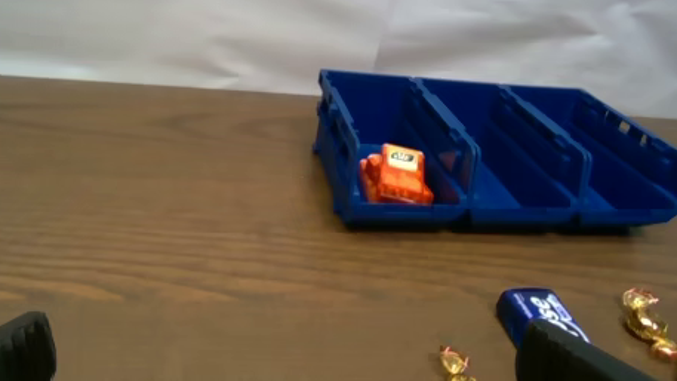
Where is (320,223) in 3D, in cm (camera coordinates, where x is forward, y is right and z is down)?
(40.7, -1.6, 2.7)

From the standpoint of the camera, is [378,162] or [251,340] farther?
[378,162]

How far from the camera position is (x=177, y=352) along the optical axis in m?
0.279

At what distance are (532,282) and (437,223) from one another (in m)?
0.083

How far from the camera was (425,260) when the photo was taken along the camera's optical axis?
1.294ft

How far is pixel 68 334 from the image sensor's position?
27.2 cm

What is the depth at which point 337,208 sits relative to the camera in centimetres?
41.8

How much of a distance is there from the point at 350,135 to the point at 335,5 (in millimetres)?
240

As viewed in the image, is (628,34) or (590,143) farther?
(628,34)

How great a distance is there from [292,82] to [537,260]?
13.63 inches

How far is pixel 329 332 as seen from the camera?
315mm

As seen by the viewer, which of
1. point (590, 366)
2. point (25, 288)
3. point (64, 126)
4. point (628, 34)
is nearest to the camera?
point (590, 366)

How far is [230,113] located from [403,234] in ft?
0.835

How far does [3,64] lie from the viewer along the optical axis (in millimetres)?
517

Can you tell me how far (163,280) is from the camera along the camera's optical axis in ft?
1.053

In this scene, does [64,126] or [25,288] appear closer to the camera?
[25,288]

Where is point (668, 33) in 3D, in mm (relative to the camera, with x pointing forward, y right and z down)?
(677, 429, -207)

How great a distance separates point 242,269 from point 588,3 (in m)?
0.551

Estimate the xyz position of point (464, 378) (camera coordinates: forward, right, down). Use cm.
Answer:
(29.7, 7.2, 11.0)

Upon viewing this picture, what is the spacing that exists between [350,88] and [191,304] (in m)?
0.273

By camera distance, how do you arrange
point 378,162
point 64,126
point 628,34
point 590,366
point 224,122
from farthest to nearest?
1. point 628,34
2. point 224,122
3. point 64,126
4. point 378,162
5. point 590,366

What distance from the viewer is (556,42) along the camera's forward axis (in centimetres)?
64.8

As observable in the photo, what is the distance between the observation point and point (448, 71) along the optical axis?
2.104 ft
